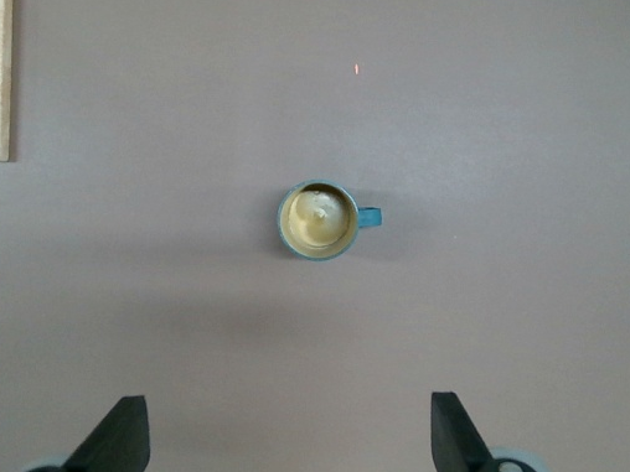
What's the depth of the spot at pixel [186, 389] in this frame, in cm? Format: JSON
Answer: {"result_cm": 60.0}
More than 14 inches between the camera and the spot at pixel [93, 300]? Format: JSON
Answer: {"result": true}
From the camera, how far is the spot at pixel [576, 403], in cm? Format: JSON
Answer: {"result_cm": 58.4}
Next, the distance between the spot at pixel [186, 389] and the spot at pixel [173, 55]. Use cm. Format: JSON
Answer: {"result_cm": 40.8}
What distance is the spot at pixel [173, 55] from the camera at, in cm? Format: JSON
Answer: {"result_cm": 56.8}
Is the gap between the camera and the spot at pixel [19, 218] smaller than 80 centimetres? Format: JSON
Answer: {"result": true}
